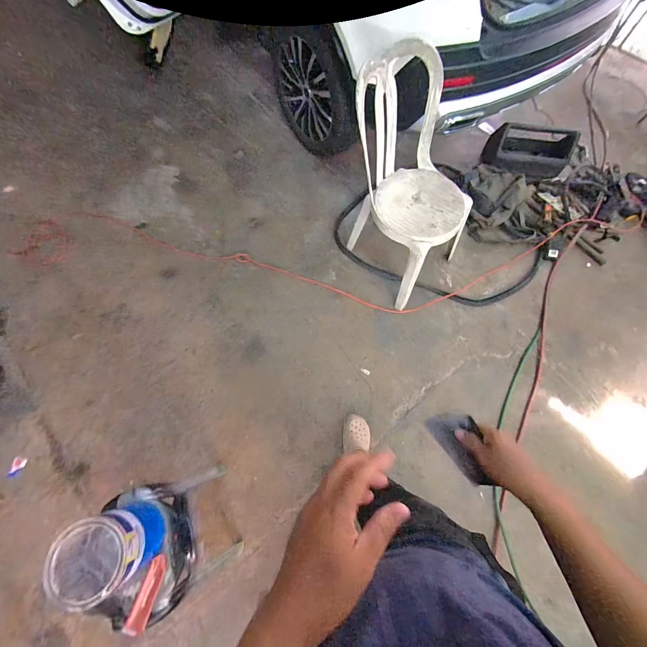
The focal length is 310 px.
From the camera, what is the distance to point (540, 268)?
5.940 ft

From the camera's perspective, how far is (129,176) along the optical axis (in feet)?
7.278

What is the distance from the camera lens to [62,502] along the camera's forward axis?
1.301 metres

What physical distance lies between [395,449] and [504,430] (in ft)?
1.810

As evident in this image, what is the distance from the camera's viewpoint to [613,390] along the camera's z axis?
1.486 m

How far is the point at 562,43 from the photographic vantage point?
1.474m

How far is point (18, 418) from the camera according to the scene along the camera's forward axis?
1417 millimetres

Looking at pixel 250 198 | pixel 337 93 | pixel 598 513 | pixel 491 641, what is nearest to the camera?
pixel 491 641

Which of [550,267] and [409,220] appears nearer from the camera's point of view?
[409,220]

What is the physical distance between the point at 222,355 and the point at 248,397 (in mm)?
284

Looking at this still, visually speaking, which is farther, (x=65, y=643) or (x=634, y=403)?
(x=634, y=403)

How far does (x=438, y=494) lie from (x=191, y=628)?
3.519ft

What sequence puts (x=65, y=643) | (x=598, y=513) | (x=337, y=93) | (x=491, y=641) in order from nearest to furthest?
1. (x=491, y=641)
2. (x=65, y=643)
3. (x=598, y=513)
4. (x=337, y=93)

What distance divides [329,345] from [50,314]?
5.014 feet

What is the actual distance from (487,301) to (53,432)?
7.335 ft

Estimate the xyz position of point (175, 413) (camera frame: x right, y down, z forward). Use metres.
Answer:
(-0.697, 0.426, 1.470)

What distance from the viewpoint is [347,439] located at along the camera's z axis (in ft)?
4.476

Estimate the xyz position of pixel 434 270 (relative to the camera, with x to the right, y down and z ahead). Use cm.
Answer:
(63.2, -30.1, 177.4)

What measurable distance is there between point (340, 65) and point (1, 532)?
100.35 inches

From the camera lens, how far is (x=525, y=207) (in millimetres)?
1945

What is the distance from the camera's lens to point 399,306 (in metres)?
1.566

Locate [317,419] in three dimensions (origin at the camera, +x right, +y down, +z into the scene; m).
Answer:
(-0.027, 0.449, 1.455)

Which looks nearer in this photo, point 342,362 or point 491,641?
point 491,641
